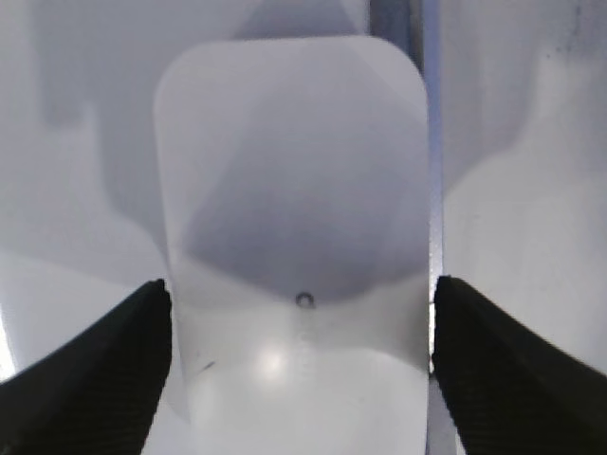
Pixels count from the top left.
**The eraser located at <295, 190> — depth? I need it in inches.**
4.4

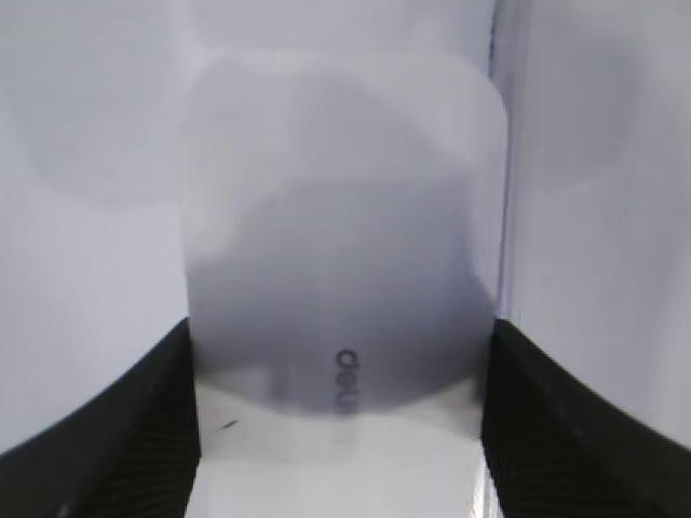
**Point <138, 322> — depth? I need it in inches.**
9.9

